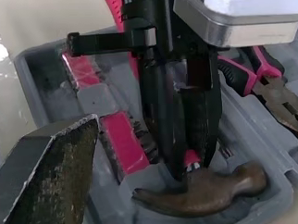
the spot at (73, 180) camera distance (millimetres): 85
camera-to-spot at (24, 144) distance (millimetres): 75
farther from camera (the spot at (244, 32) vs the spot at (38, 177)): spot at (244, 32)
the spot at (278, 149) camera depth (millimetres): 226
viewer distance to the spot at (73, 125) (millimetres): 88
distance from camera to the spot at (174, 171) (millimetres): 204
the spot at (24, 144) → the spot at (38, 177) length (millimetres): 10
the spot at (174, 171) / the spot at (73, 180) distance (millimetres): 124
